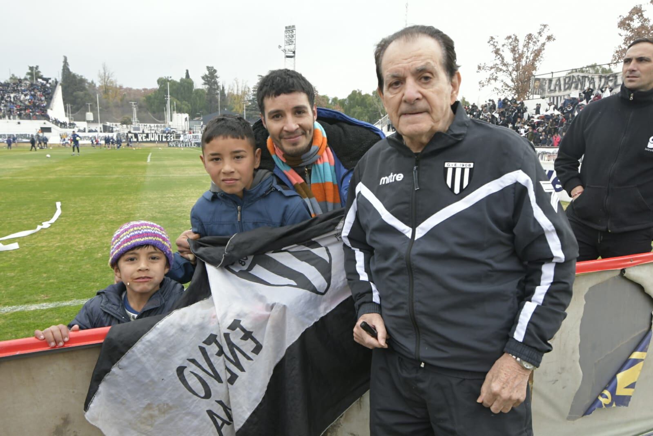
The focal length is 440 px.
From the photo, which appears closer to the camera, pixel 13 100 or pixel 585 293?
pixel 585 293

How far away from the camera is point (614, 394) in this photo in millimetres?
2533

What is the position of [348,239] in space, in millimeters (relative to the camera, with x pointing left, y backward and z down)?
(-91, -1872, 92)

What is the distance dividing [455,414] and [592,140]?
250 centimetres

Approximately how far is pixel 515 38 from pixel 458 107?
140 feet

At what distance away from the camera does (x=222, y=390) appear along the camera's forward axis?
1.82 m

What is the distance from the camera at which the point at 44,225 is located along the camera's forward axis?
813cm

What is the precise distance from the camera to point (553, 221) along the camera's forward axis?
1.41 m

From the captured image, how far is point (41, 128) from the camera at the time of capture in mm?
62062

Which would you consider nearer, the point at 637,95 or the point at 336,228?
the point at 336,228

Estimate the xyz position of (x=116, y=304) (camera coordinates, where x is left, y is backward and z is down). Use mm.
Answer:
(979, -2070, 405)

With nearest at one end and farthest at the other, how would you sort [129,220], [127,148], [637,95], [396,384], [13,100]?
[396,384], [637,95], [129,220], [127,148], [13,100]

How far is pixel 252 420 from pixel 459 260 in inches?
41.7

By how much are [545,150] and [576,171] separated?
1159 cm

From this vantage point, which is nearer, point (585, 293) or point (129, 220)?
point (585, 293)

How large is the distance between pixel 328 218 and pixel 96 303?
1139mm

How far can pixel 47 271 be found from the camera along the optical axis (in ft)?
18.2

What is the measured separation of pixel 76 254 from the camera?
6.32 metres

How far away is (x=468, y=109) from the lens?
32594 mm

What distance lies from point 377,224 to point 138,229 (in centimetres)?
125

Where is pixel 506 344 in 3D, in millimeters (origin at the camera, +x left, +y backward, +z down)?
(-590, -1455, 414)

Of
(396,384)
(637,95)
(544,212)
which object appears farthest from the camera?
(637,95)

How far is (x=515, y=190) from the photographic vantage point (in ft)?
4.73
